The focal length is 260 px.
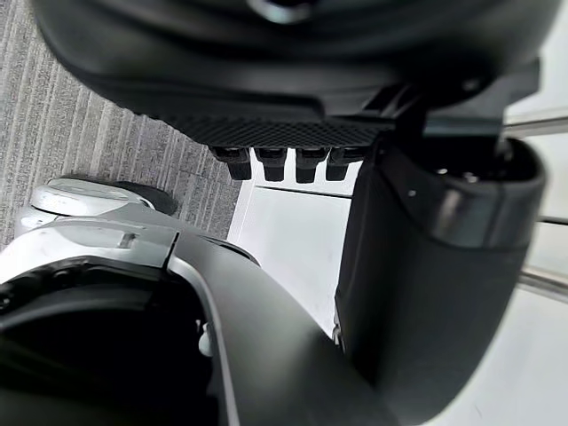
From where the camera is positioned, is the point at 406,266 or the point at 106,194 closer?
the point at 406,266

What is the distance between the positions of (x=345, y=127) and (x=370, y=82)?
1.5cm

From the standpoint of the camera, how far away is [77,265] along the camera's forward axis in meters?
0.086

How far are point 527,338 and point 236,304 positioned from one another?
0.414 ft

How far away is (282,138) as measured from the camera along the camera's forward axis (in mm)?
76

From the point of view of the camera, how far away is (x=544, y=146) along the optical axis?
0.118 meters

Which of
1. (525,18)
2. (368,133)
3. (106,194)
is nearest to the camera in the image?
(525,18)

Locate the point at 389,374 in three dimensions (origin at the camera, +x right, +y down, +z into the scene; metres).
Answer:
(0.022, 0.035, 0.064)

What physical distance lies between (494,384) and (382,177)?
0.123 m

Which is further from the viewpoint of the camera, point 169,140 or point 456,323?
point 169,140

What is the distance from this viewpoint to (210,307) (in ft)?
0.193

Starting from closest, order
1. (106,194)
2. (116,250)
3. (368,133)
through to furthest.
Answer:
(368,133), (116,250), (106,194)

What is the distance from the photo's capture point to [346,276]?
76mm

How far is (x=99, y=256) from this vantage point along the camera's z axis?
0.287ft

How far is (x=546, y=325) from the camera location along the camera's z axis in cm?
10.9

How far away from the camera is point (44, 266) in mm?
86

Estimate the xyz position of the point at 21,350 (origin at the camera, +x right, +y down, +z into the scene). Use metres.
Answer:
(-0.065, 0.029, 0.061)

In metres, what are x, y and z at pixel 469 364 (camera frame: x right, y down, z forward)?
(0.043, 0.034, 0.067)

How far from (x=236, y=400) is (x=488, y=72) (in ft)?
0.231

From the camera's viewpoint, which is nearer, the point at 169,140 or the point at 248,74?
the point at 248,74

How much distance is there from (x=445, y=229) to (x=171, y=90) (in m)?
0.058

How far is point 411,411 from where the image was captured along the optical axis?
0.071 m

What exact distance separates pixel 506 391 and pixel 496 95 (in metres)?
0.127
